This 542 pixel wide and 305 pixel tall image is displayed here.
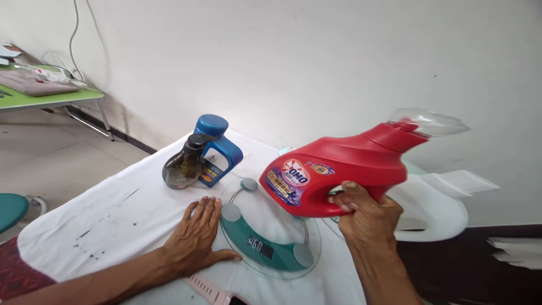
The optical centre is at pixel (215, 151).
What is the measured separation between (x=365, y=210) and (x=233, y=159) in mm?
217

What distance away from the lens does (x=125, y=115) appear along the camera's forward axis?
972mm

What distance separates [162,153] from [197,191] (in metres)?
0.182

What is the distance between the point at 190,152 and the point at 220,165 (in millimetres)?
85

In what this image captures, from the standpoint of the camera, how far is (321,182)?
0.238m

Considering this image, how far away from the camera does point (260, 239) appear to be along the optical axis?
29.6 centimetres

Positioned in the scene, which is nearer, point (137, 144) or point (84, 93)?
point (84, 93)

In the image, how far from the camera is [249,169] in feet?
1.560

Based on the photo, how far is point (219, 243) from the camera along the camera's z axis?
0.283 meters

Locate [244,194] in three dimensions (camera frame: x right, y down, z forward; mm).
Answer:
(82, 163, 387)

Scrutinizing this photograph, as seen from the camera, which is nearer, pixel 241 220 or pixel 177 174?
pixel 177 174

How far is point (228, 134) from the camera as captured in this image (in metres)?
0.613

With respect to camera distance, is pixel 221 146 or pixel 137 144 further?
pixel 137 144

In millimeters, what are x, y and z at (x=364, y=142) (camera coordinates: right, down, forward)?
(220, -17, 201)

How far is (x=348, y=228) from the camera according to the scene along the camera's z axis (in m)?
0.221

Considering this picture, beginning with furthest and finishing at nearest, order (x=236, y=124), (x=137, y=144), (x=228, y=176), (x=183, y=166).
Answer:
(x=137, y=144), (x=236, y=124), (x=228, y=176), (x=183, y=166)

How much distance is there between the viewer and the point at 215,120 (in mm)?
248

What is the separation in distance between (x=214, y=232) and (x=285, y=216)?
0.729 feet

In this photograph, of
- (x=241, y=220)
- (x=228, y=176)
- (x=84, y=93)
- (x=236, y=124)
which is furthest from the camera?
(x=84, y=93)

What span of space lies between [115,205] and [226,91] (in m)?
0.725

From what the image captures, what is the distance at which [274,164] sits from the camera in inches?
12.71

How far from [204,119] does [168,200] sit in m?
0.259

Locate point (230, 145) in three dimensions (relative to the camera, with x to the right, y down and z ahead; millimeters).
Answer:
(31, -14, 279)
